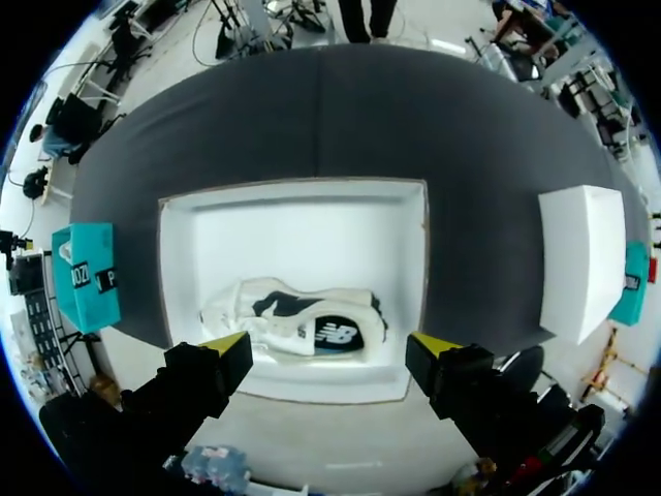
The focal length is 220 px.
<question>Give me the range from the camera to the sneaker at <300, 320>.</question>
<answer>253 mm</answer>
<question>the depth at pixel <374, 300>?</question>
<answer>334 mm</answer>
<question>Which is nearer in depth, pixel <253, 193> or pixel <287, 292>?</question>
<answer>pixel <253, 193></answer>
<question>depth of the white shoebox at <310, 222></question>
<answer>338 mm</answer>
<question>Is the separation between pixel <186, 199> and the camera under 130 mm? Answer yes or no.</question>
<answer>no</answer>
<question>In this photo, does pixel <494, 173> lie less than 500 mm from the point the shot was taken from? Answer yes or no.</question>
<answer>yes</answer>
